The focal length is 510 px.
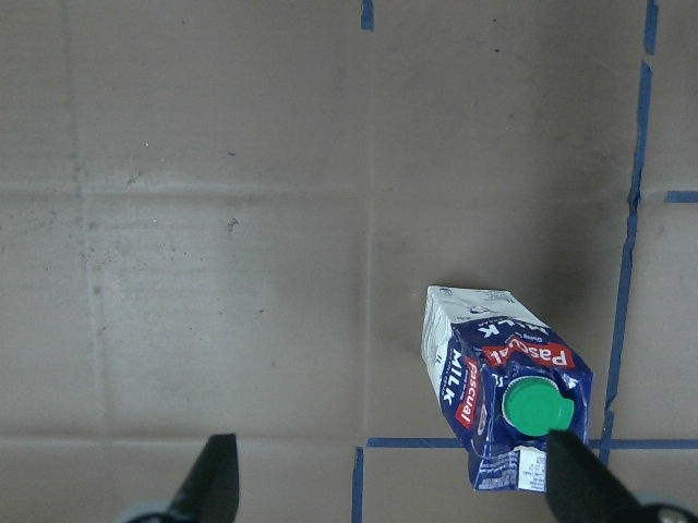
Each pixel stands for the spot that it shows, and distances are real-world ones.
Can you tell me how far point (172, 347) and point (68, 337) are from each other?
0.096 metres

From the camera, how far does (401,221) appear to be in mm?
445

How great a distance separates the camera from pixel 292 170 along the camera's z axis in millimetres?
436

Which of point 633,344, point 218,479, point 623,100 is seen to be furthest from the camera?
point 633,344

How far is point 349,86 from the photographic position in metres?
0.423

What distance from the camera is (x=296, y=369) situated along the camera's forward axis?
0.470 meters

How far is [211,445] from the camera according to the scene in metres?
0.139

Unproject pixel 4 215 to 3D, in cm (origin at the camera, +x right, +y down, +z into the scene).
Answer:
(-30.3, -4.2, 44.2)

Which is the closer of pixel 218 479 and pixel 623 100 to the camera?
pixel 218 479

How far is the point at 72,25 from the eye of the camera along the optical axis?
1.356ft

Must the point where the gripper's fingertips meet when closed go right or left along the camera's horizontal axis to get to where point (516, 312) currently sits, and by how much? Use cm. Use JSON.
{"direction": "right", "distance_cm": 11.5}

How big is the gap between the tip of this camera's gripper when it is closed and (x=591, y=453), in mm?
59

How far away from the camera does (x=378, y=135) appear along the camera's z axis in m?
0.431

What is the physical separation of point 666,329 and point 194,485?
1.558 feet

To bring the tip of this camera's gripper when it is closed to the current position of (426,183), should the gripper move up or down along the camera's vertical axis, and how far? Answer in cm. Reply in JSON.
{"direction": "up", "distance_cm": 12.7}

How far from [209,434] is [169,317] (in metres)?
0.119

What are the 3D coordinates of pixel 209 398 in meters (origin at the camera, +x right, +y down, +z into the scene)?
(-0.132, 0.127, 0.475)

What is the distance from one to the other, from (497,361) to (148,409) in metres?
0.341

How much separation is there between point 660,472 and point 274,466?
14.74 inches

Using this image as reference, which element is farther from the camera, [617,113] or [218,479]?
[617,113]

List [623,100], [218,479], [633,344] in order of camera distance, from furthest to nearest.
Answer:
[633,344]
[623,100]
[218,479]

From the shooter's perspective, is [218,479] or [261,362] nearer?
[218,479]

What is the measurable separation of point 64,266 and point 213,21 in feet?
0.818

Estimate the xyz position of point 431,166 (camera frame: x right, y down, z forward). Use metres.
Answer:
(0.070, -0.084, 0.436)

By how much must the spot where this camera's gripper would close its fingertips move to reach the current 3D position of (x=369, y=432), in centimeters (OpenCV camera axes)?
(0.6, 10.3, 32.1)

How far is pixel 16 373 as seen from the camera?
0.470 meters

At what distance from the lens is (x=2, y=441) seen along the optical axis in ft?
1.584
